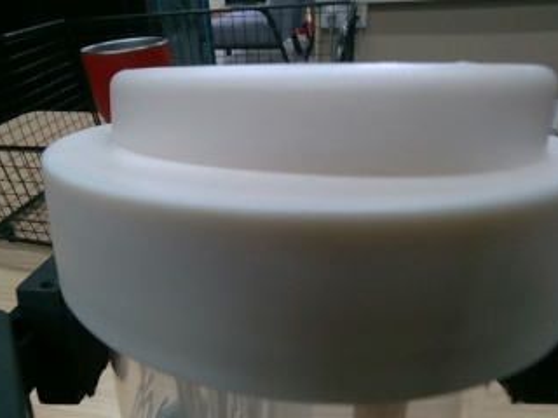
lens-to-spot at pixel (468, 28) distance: 1.42 metres
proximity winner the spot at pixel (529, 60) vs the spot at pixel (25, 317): the spot at pixel (25, 317)
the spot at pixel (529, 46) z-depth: 1.42 metres
